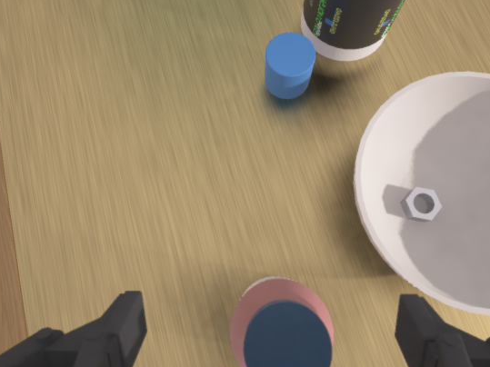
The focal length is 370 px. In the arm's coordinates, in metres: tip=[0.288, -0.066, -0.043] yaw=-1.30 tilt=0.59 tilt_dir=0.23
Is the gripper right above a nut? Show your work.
Nut: pixel (429, 201)
Going straight down, the gripper lands at: (267, 310)
Offset right in the image ≈ 0.105 m
Offset up in the image ≈ 0.057 m
Image right, in the arm's axes = (cos(yaw), sin(yaw)) = (cos(-1.30), sin(-1.30)) = (0.267, -0.964)
Image up, in the arm's axes = (-sin(yaw), cos(yaw)) = (0.964, 0.267)
Move = offset right · image right + offset up · image up = 0.105 · (0.267, -0.964) + 0.057 · (0.964, 0.267) = (0.083, -0.086) m
Goal = tip + move = (0.288, -0.066) + (0.083, -0.086) = (0.371, -0.152) m
Distance to move = √(0.083² + (-0.086)²) = 0.120 m
Lined up (within 0.02 m)? 0.120 ≥ 0.02, so no
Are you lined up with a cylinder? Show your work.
Cylinder: pixel (288, 64)
Going straight down, the gripper lands at: (267, 310)
Offset right in the image ≈ 0.015 m
Offset up in the image ≈ 0.141 m
Image right, in the arm's axes = (cos(yaw), sin(yaw)) = (cos(-1.30), sin(-1.30)) = (0.267, -0.964)
Image up, in the arm's axes = (-sin(yaw), cos(yaw)) = (0.964, 0.267)
Move = offset right · image right + offset up · image up = 0.015 · (0.267, -0.964) + 0.141 · (0.964, 0.267) = (0.140, 0.023) m
Goal = tip + move = (0.288, -0.066) + (0.140, 0.023) = (0.428, -0.043) m
Distance to move = √(0.140² + 0.023²) = 0.142 m
Lined up (within 0.02 m)? 0.142 ≥ 0.02, so no
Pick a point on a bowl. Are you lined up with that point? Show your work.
Bowl: pixel (472, 183)
Going straight down, the gripper lands at: (267, 310)
Offset right in the image ≈ 0.137 m
Offset up in the image ≈ 0.070 m
Image right, in the arm's axes = (cos(yaw), sin(yaw)) = (cos(-1.30), sin(-1.30)) = (0.267, -0.964)
Image up, in the arm's axes = (-sin(yaw), cos(yaw)) = (0.964, 0.267)
Move = offset right · image right + offset up · image up = 0.137 · (0.267, -0.964) + 0.070 · (0.964, 0.267) = (0.104, -0.113) m
Goal = tip + move = (0.288, -0.066) + (0.104, -0.113) = (0.392, -0.179) m
Distance to move = √(0.104² + (-0.113)²) = 0.154 m
Lined up (within 0.02 m)? 0.154 ≥ 0.02, so no
